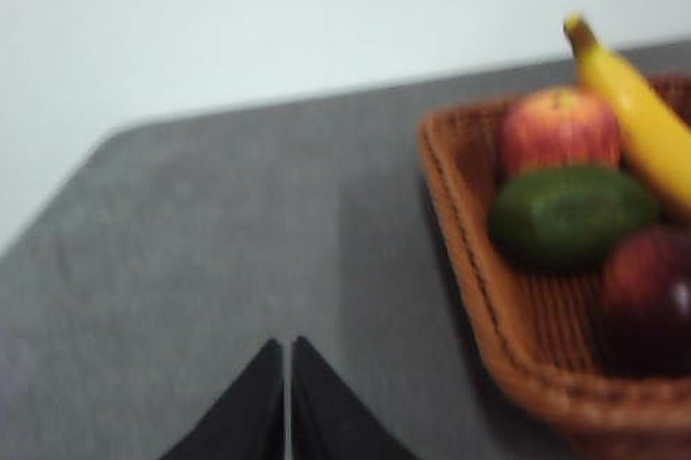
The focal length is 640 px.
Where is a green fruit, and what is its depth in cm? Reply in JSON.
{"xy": [555, 220], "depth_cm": 31.8}
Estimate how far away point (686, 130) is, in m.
0.370
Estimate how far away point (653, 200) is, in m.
0.327
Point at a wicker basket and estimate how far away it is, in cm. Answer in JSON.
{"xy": [524, 300], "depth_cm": 32.3}
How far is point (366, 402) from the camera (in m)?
0.299
